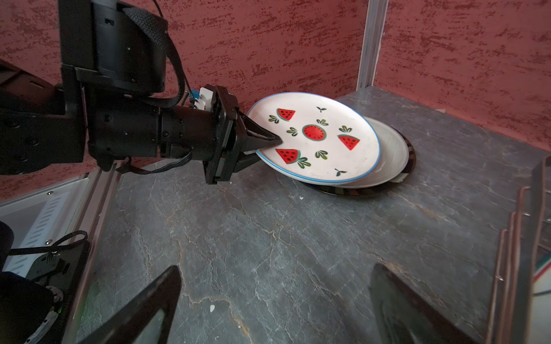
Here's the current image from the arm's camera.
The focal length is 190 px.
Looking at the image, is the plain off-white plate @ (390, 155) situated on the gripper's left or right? right
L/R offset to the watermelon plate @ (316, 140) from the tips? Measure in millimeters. right: 72 millimeters
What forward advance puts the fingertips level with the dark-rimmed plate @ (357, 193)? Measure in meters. 0.166 meters
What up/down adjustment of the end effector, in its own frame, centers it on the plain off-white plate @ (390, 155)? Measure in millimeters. down: 40 millimeters
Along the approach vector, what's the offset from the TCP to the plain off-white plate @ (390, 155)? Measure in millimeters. 231 millimeters
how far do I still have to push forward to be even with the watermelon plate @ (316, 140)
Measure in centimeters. 22.5 centimeters
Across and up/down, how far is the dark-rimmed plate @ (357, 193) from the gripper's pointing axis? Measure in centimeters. right: 12.4 centimeters, then down: 6.8 centimeters
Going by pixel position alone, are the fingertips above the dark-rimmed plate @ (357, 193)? no
